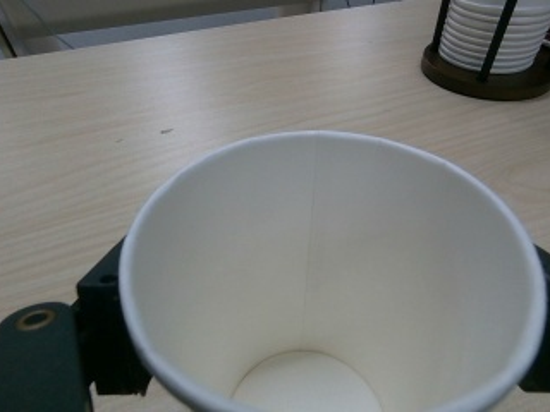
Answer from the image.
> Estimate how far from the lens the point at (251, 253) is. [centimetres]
10 centimetres
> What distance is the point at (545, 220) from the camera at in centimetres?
19 centimetres
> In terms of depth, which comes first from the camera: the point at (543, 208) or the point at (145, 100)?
The point at (543, 208)
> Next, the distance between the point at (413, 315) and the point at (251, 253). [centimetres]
4 centimetres
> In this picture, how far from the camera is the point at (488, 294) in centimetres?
7 centimetres
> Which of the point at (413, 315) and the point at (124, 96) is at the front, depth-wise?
The point at (413, 315)
